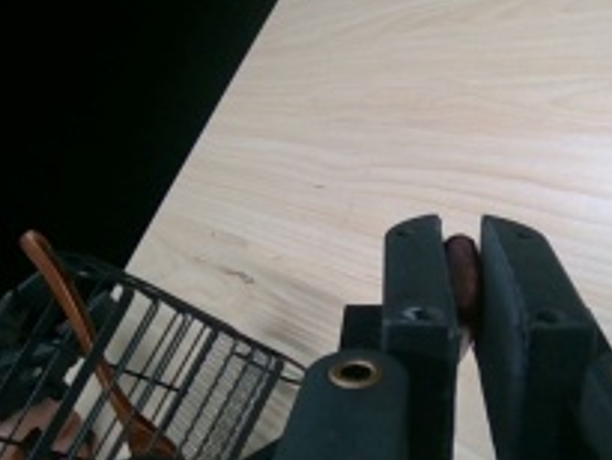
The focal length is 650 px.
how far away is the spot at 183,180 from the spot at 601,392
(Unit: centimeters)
60.4 cm
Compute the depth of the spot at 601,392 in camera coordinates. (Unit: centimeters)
6.4 cm
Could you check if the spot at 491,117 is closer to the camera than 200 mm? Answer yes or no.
no
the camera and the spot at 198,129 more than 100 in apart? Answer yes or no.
no
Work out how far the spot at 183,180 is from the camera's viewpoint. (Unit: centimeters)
64.7 cm
